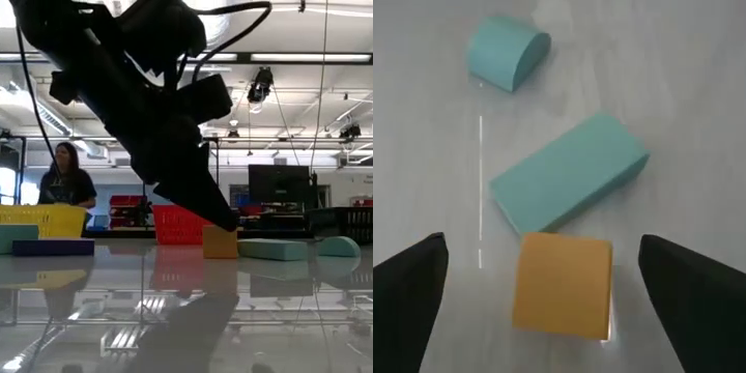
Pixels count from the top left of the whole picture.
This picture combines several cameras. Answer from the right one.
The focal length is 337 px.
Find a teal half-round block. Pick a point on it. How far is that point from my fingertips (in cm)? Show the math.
Where the fingertips would meet: pixel (545, 248), depth ≈ 11.0 cm
Teal half-round block: pixel (507, 52), depth ≈ 15.6 cm
Forward = object depth - fingertip depth = 15.6 - 11.0 = 4.6 cm
Right of the fingertips ≈ -1.4 cm
Down from the fingertips ≈ -8.3 cm
Total distance = √(forward² + right² + down²) = √(4.6² + (-1.4)² + (-8.3)²) = 9.6 cm
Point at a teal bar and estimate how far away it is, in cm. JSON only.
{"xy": [569, 171], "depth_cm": 13.5}
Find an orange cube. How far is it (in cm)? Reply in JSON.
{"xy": [562, 285], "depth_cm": 10.3}
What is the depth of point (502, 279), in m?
0.135
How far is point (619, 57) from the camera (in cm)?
17.2
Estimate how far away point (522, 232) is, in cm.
12.8
